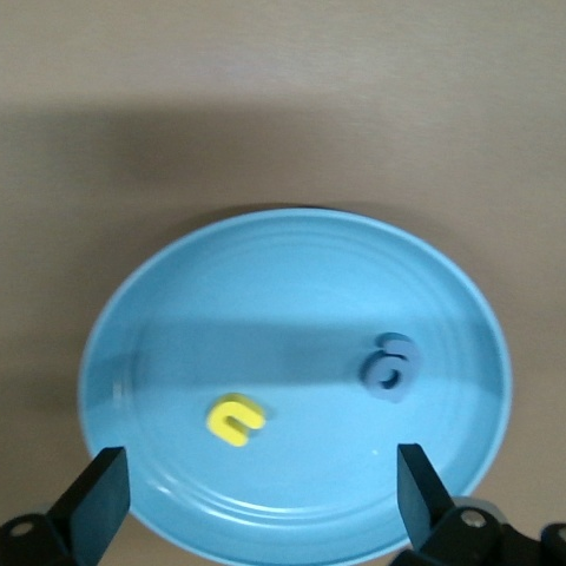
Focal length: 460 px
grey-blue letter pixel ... (388, 367)
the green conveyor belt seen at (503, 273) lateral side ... can't see any green conveyor belt
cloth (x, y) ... not found
